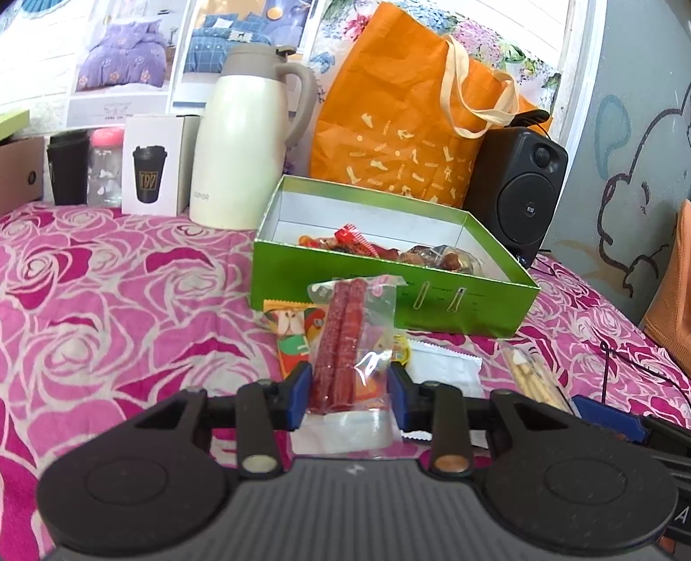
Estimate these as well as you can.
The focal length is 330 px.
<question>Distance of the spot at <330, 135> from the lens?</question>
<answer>About 16.7 inches.</answer>
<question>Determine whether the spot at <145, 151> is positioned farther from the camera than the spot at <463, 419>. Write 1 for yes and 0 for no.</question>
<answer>1</answer>
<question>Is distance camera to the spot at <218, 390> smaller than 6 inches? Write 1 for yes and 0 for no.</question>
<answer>0</answer>
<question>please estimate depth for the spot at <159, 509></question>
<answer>About 1.6 inches.</answer>
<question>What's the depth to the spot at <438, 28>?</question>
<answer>About 16.4 inches.</answer>
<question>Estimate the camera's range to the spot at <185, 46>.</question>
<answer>About 14.9 inches.</answer>
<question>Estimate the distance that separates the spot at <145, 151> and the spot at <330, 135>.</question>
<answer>About 10.5 inches.</answer>
